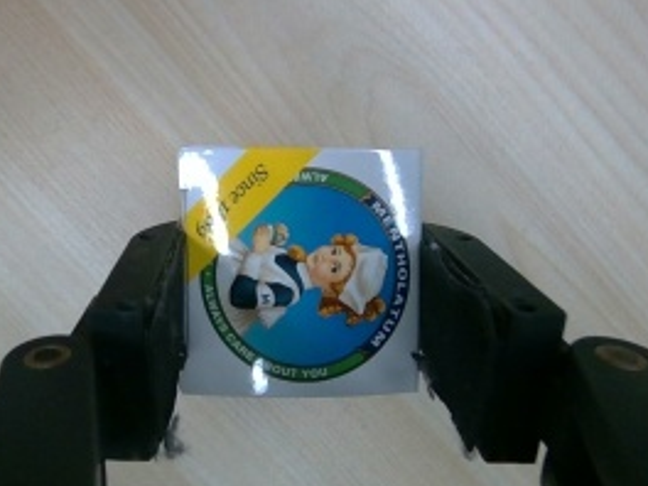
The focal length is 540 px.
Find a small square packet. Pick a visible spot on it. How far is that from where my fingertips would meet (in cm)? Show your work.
Where the fingertips would meet: at (294, 261), depth ≈ 11.2 cm
Small square packet: at (300, 222), depth ≈ 9.7 cm
Ahead = object depth − fingertip depth = 9.7 − 11.2 = -1.5 cm
Right of the fingertips ≈ 0.0 cm
Down from the fingertips ≈ -0.8 cm
Total distance = √(ahead² + right² + down²) = √((-1.5)² + 0.0² + (-0.8)²) = 1.7 cm
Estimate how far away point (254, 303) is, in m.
0.10
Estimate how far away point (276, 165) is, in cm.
9.9
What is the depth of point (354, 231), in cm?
9.7
